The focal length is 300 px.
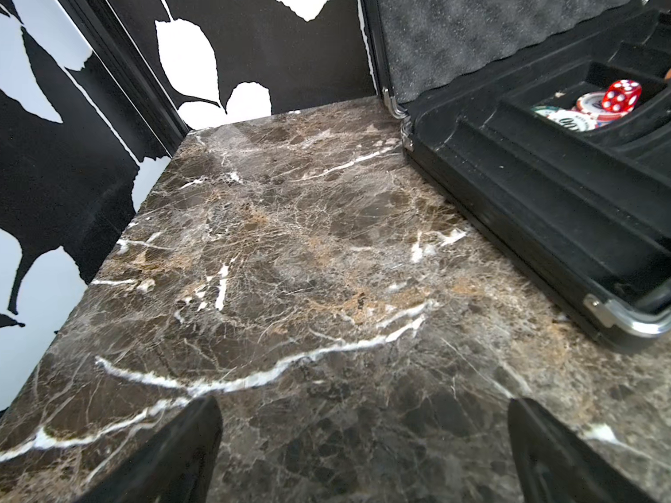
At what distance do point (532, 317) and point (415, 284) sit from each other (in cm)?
6.8

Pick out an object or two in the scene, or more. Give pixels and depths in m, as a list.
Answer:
- open black case [589,191]: 0.182 m

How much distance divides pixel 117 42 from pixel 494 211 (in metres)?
0.442

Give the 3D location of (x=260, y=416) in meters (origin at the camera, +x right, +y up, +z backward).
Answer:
(-0.040, -0.084, -0.169)

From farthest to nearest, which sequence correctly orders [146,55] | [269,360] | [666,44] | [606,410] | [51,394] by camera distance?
1. [146,55]
2. [666,44]
3. [51,394]
4. [269,360]
5. [606,410]

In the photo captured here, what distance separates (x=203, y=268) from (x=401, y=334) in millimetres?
166

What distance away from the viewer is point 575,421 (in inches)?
5.07

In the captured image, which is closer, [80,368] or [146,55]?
[80,368]

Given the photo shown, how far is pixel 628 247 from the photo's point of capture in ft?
0.485

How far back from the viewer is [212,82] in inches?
15.77

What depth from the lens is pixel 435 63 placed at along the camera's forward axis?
0.787 ft

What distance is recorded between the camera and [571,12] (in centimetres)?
25.3

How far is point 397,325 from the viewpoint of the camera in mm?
179

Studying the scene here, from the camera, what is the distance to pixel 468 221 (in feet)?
0.684

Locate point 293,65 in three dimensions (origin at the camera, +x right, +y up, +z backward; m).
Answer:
(-0.051, 0.220, -0.376)

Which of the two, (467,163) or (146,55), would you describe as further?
(146,55)

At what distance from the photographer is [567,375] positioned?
0.140m

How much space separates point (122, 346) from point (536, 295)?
274mm
